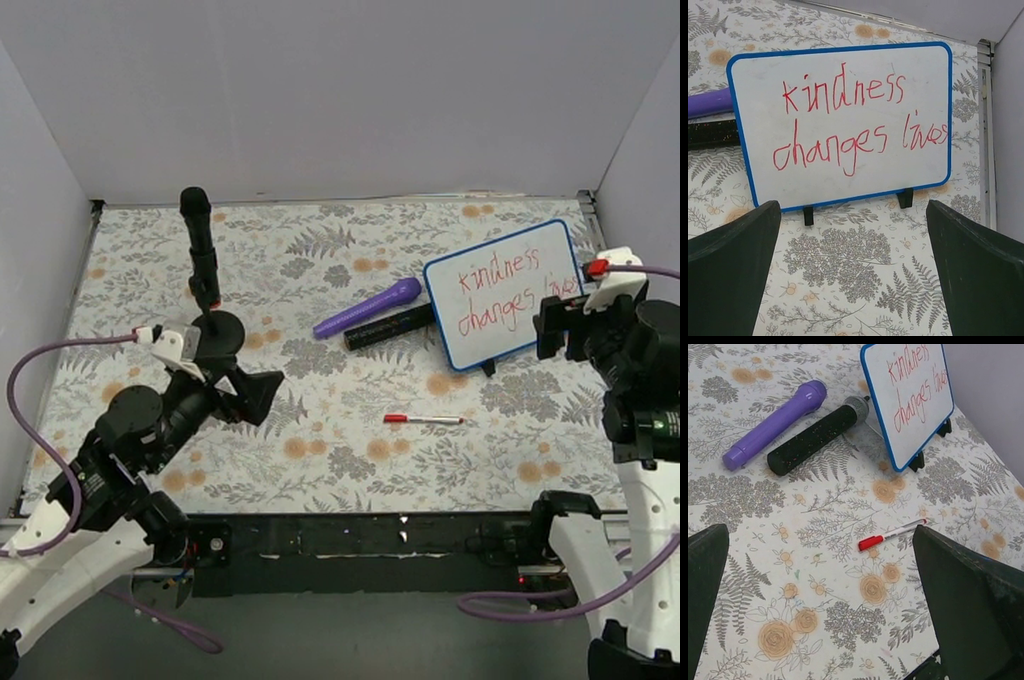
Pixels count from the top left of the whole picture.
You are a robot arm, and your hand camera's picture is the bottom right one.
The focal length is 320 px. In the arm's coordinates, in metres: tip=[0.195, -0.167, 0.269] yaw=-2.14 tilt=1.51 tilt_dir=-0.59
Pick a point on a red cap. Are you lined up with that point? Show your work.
Red cap: at (871, 542)
Spot straight below the gripper: (731, 638)
Offset right in the image ≈ 0.172 m
Offset up in the image ≈ 0.142 m
Image right, in the arm's axes = (cos(yaw), sin(yaw)) = (cos(-2.14), sin(-2.14)) = (-0.539, -0.842)
Image up, in the arm's axes = (-sin(yaw), cos(yaw)) = (0.842, -0.539)
Move = offset right * image right + offset up * image up = 0.172 * (-0.539, -0.842) + 0.142 * (0.842, -0.539) = (0.027, -0.221) m
Goal = tip + move = (0.195, -0.167) + (0.027, -0.221) = (0.222, -0.388) m
Distance to move = sqrt(0.027^2 + (-0.221)^2) = 0.223 m
Lined up (within 0.02 m)? 0.223 >= 0.02, so no
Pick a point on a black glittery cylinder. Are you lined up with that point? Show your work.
Black glittery cylinder: at (818, 438)
Spot straight below the gripper: (731, 638)
Offset right in the image ≈ 0.075 m
Offset up in the image ≈ 0.287 m
Image right, in the arm's axes = (cos(yaw), sin(yaw)) = (cos(-2.14), sin(-2.14)) = (-0.539, -0.842)
Image up, in the arm's axes = (-sin(yaw), cos(yaw)) = (0.842, -0.539)
Move = offset right * image right + offset up * image up = 0.075 * (-0.539, -0.842) + 0.287 * (0.842, -0.539) = (0.201, -0.218) m
Goal = tip + move = (0.195, -0.167) + (0.201, -0.218) = (0.396, -0.385) m
Distance to move = sqrt(0.201^2 + (-0.218)^2) = 0.297 m
Lined up (within 0.02 m)? 0.297 >= 0.02, so no
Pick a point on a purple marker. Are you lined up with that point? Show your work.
Purple marker: at (774, 422)
Spot straight below the gripper: (731, 638)
Offset right in the image ≈ 0.006 m
Offset up in the image ≈ 0.293 m
Image right, in the arm's axes = (cos(yaw), sin(yaw)) = (cos(-2.14), sin(-2.14)) = (-0.539, -0.842)
Image up, in the arm's axes = (-sin(yaw), cos(yaw)) = (0.842, -0.539)
Move = offset right * image right + offset up * image up = 0.006 * (-0.539, -0.842) + 0.293 * (0.842, -0.539) = (0.243, -0.163) m
Goal = tip + move = (0.195, -0.167) + (0.243, -0.163) = (0.438, -0.330) m
Distance to move = sqrt(0.243^2 + (-0.163)^2) = 0.293 m
Lined up (within 0.02 m)? 0.293 >= 0.02, so no
